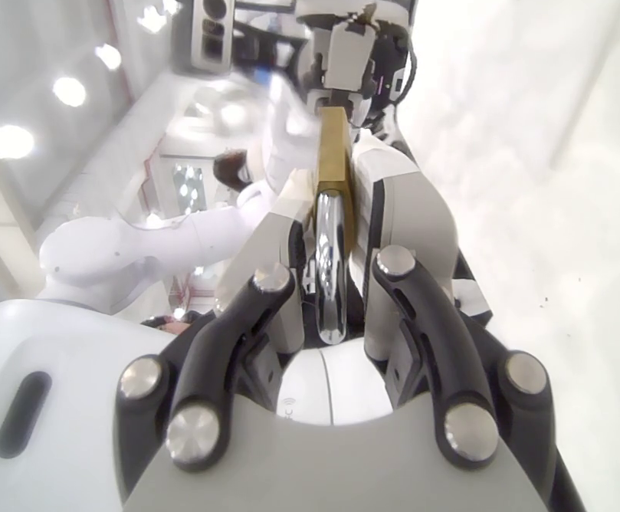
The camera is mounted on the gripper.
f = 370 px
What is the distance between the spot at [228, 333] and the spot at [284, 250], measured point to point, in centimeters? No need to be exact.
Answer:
3 cm
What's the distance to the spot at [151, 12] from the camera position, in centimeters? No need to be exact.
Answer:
442 cm
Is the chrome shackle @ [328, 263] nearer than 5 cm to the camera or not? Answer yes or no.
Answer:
No
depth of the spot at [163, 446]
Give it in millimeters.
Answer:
68 mm
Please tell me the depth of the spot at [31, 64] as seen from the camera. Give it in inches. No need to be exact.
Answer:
136 in
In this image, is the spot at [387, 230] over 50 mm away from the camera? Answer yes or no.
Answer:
Yes
